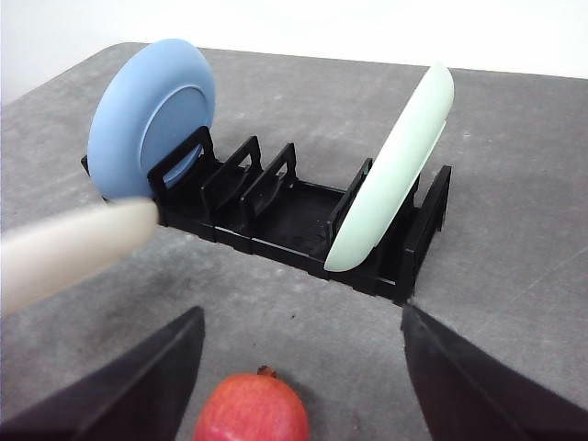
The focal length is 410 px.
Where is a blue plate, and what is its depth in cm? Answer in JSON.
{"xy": [158, 98], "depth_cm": 41.7}
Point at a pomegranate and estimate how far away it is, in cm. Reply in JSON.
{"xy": [250, 408], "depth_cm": 26.1}
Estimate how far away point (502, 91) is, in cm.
62.0
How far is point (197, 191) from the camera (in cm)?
52.3
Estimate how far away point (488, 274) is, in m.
0.397
